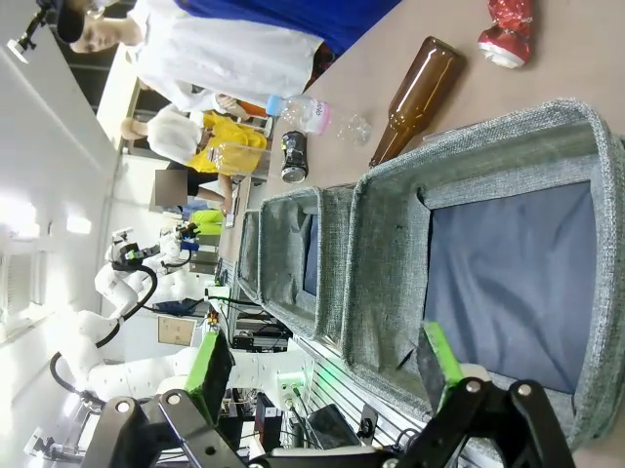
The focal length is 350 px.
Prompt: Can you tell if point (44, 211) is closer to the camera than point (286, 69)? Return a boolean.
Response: False

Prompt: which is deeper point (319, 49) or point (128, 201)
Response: point (128, 201)

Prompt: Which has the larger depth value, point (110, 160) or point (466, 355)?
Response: point (110, 160)

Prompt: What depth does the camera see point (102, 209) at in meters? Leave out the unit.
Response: 4.7

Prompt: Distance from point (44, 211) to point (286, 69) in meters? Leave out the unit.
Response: 3.0

